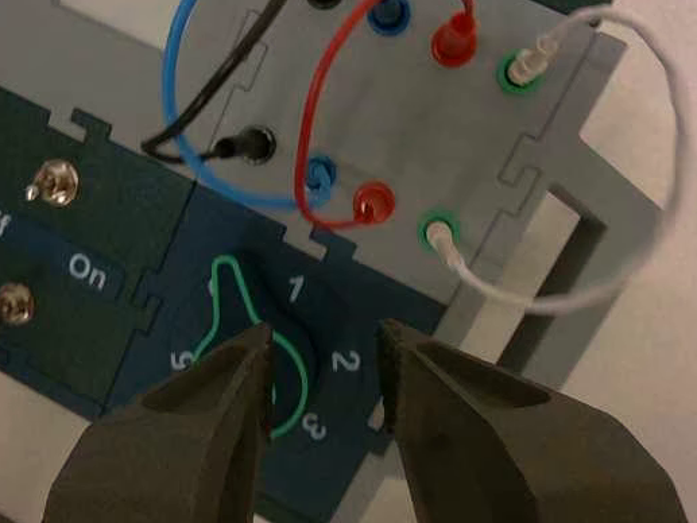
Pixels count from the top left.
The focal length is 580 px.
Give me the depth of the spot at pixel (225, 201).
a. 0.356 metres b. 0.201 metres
b
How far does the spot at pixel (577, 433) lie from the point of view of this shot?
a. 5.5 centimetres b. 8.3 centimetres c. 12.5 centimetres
b
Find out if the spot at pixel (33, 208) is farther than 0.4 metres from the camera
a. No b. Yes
a
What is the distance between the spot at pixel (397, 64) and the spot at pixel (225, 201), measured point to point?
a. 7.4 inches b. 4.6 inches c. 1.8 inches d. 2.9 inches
d
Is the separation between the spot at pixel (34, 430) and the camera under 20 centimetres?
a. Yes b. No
b
